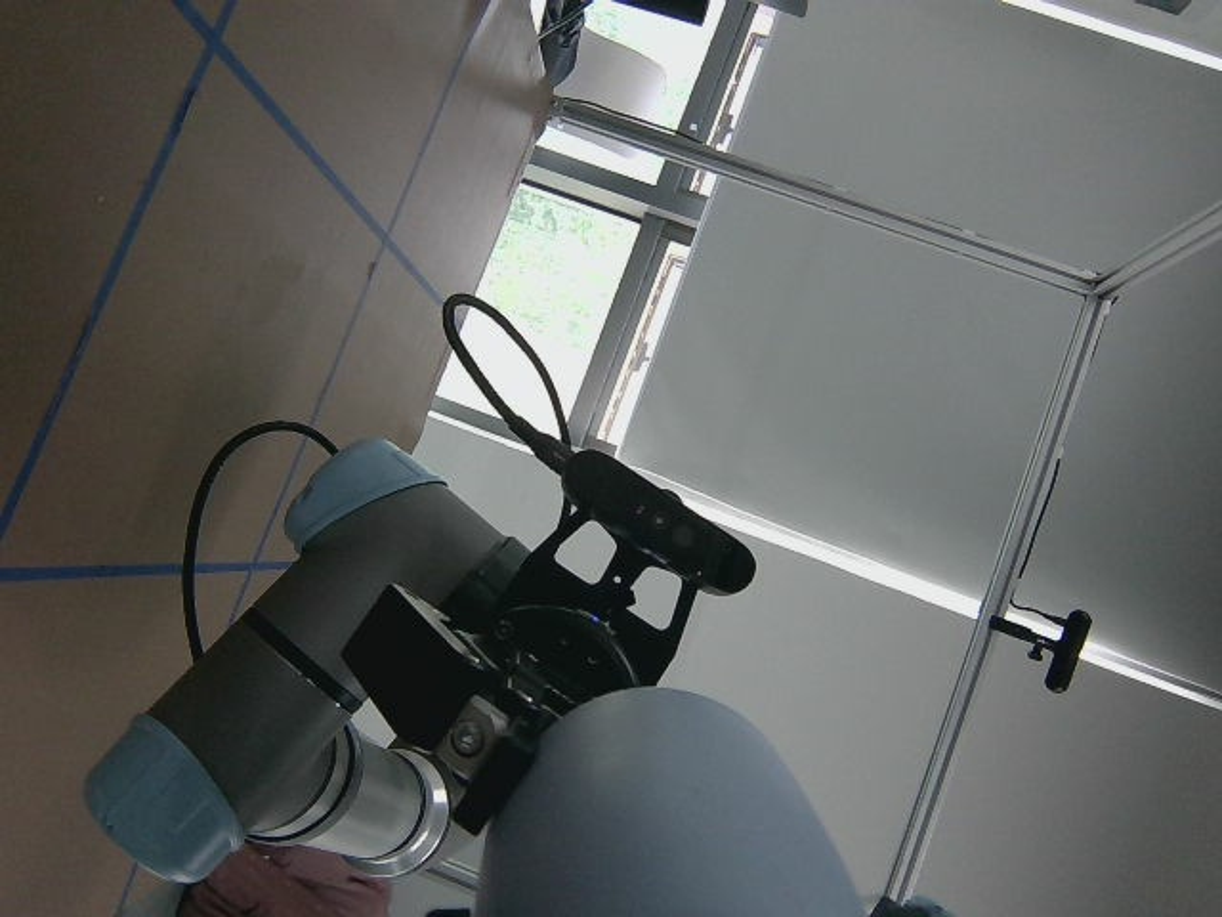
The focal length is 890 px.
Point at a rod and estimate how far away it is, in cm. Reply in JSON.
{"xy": [604, 123], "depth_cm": 138.5}
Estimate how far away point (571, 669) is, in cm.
32.7
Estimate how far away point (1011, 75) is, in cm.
267.2
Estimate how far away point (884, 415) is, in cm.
258.2
